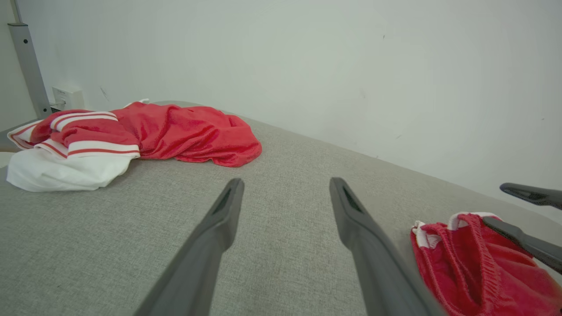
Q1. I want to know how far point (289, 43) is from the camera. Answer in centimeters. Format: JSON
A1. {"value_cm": 60.9}

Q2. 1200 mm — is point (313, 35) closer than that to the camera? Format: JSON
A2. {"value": true}

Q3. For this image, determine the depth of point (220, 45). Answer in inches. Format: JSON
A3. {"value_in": 25.1}

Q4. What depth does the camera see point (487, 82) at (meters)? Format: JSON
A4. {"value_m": 0.579}

